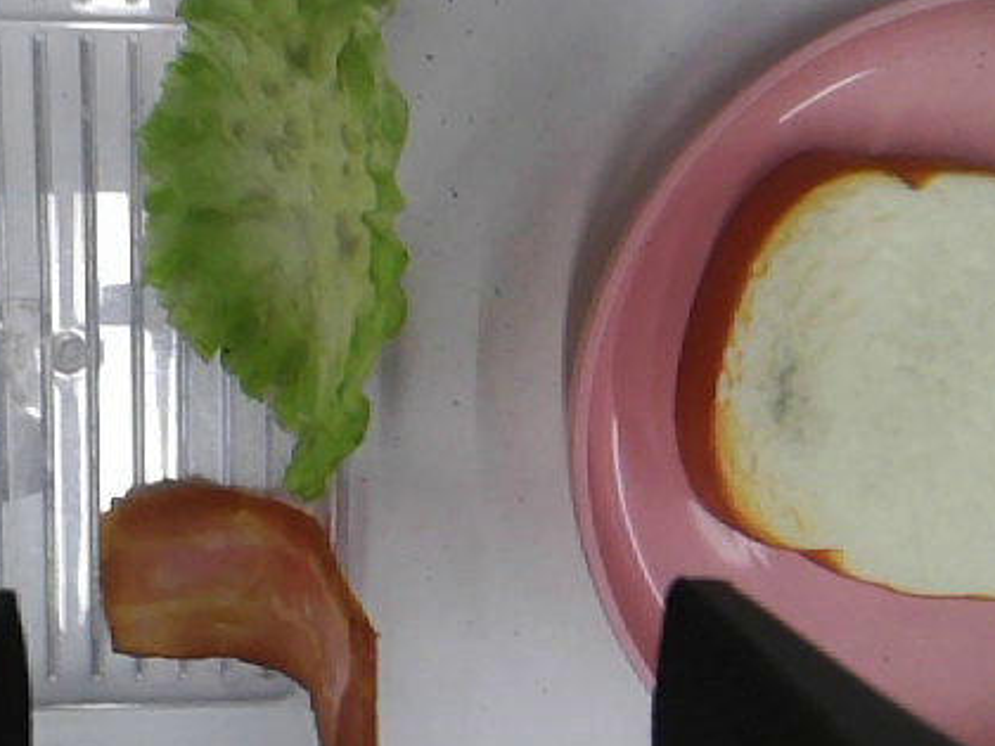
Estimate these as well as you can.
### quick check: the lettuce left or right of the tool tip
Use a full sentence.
Horizontally, the lettuce is offset from the gripper to the left.

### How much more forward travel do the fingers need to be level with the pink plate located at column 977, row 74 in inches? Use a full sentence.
Depth-wise, along the approach, the pink plate lies in front of the fingers by 7.2 inches.

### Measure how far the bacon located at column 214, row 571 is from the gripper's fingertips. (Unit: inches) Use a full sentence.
The bacon is located 7.0 inches from the end effector's fingertips.

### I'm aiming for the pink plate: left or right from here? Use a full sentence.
To line up with the pink plate, the gripper must shift right.

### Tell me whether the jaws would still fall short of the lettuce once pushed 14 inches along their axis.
No

